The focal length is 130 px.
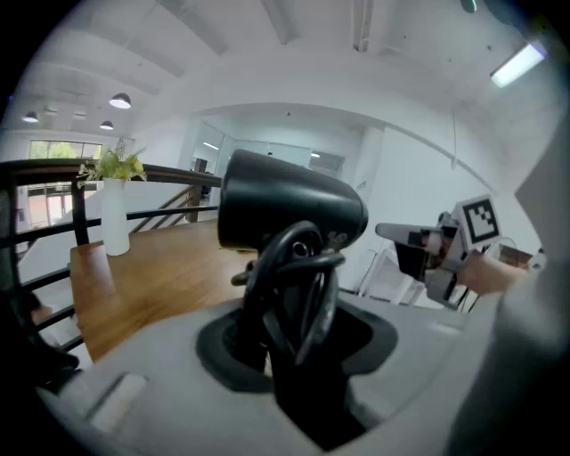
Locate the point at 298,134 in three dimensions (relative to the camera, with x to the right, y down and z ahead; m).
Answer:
(0.178, -2.567, 3.346)

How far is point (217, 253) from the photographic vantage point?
19.83 inches

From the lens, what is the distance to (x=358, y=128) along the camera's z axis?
2.961m

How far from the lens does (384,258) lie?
4.880ft

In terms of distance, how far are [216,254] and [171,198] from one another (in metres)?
2.133

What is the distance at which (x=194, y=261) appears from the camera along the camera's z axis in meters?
0.406

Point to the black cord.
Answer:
(295,284)

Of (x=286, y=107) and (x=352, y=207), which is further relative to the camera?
(x=286, y=107)

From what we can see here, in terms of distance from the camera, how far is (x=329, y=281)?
7.8 cm

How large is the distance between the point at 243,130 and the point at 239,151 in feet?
15.932

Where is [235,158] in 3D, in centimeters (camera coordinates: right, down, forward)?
(-4.4, -5.3, 9.4)

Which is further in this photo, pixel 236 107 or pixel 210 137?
pixel 210 137

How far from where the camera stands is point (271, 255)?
0.256 ft

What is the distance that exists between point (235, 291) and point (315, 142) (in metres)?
3.951

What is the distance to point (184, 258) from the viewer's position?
39.5 centimetres

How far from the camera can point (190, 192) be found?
205.0 cm

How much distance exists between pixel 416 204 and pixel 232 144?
4952mm

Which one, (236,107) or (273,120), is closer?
(236,107)

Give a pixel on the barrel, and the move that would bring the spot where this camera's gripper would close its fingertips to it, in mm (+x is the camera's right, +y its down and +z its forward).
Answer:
(289, 208), offset (-10, -66, -10)
